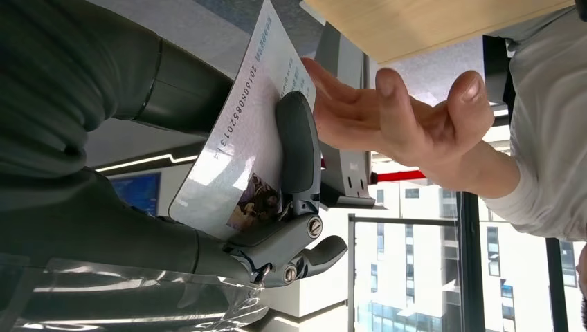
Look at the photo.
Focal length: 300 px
Q1. Tell me the distance from the viewpoint to the point at (414, 296).
A1. 11.9 feet

Q2. Tell me the distance from the viewpoint to the point at (498, 298).
A2. 10.1 feet

Q3. Tell me the distance from the viewpoint to the point at (471, 22).
A3. 1.5 feet

Q4. Tell me the distance from the viewpoint to the point at (403, 232).
A4. 12.4 feet

Q5. Tell me the distance from the viewpoint to the point at (400, 279).
A5. 12.3 feet

